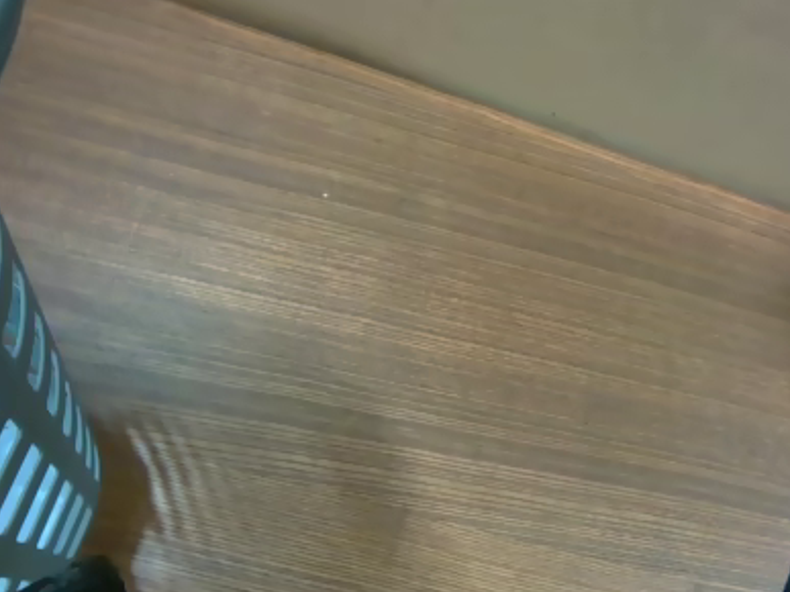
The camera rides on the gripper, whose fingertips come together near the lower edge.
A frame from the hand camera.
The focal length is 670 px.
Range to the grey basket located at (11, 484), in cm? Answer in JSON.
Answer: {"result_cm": 19.3}
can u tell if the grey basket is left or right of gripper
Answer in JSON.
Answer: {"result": "left"}
